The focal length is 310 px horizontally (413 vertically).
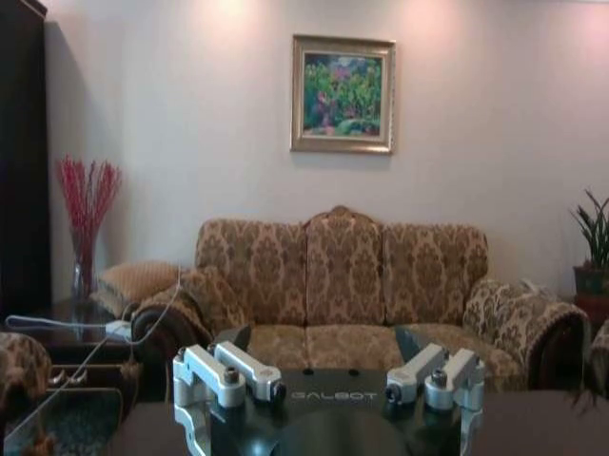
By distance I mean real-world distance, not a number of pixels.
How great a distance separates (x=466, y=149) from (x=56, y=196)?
3141 millimetres

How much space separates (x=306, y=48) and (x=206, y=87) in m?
0.785

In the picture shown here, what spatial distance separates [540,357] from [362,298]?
96.1 centimetres

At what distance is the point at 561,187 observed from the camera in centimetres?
245.3

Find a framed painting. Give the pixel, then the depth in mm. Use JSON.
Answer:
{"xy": [343, 92], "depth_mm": 2346}

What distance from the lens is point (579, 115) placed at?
243.7cm

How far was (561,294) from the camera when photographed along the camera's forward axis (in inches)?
97.41

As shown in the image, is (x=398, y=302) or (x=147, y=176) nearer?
(x=398, y=302)

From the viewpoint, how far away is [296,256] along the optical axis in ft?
6.785

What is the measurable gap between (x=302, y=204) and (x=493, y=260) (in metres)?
1.555

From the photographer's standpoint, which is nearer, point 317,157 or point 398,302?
point 398,302

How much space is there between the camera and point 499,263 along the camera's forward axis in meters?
2.441

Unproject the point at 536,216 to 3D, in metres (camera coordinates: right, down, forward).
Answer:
(1.826, -0.072, 2.449)

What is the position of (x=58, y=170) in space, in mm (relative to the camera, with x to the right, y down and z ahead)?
(-1681, -291, 2068)

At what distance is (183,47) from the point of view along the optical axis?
7.550 ft

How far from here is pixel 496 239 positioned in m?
2.432

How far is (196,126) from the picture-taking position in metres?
2.312
